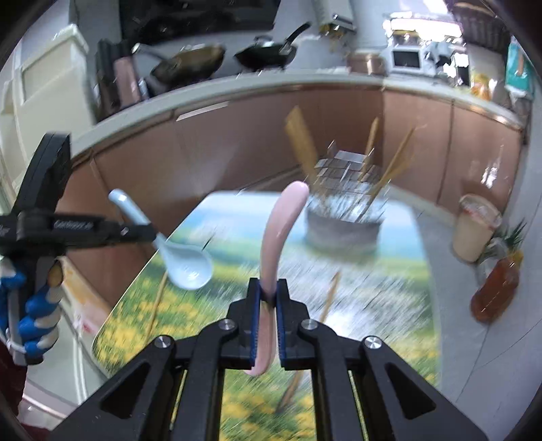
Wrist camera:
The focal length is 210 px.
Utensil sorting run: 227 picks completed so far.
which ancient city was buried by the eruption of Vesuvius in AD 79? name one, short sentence Pompeii was buried by that eruption.
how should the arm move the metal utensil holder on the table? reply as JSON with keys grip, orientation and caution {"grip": "firm hold on the sides", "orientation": "keep upright", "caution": "move slowly so the utensils don't tip out"}
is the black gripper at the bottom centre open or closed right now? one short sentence It is closed around the pink utensil.
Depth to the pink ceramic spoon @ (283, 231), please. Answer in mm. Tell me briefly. Roughly 93 mm.
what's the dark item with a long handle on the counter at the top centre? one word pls Pan
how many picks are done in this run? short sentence 227 picks have been completed so far.
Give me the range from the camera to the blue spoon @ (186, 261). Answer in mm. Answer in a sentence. It's roughly 219 mm from the lens.
